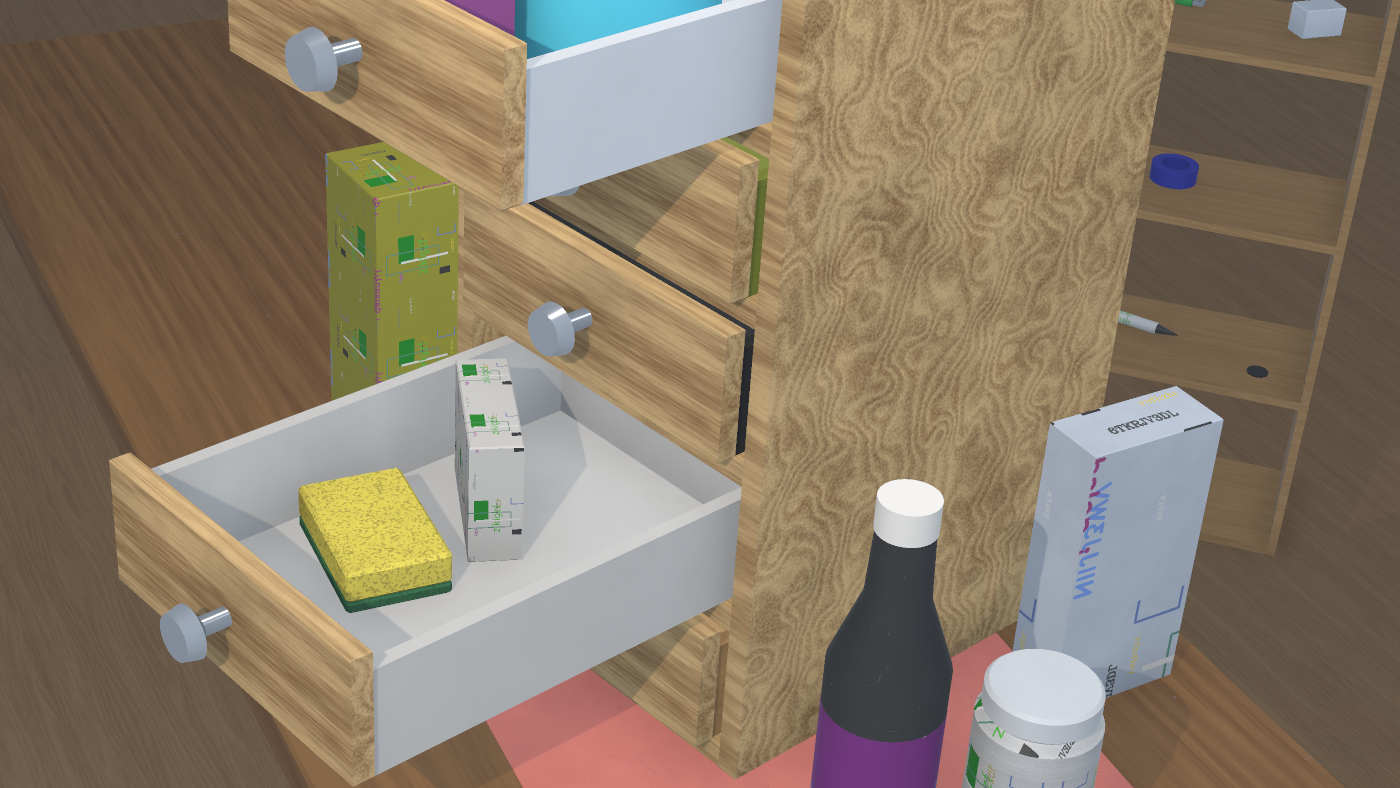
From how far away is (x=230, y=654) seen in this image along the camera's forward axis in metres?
1.089

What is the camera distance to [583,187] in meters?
1.131

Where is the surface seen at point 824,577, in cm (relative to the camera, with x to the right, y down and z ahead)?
(6.4, 9.5, 119.1)

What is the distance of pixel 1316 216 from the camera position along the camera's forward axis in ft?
8.218

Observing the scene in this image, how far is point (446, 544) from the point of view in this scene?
1200 mm

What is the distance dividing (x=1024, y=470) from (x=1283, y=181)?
1.404m

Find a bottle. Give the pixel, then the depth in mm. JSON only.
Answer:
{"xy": [889, 657], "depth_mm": 1052}

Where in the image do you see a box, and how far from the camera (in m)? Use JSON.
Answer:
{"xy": [1118, 535], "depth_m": 1.226}

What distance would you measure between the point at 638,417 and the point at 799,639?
0.144m

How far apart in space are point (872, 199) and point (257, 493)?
13.95 inches

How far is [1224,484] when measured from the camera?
2.753 meters

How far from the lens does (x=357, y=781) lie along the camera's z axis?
3.402 feet

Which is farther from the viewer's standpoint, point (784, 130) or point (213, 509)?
point (213, 509)

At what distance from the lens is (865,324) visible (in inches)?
44.14

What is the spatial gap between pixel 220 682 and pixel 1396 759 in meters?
1.194

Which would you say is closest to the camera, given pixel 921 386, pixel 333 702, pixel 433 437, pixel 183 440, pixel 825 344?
pixel 333 702

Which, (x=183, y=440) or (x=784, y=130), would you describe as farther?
(x=183, y=440)

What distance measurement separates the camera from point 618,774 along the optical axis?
121.2 cm

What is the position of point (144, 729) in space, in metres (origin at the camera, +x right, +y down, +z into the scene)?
(-0.545, 0.329, 2.267)
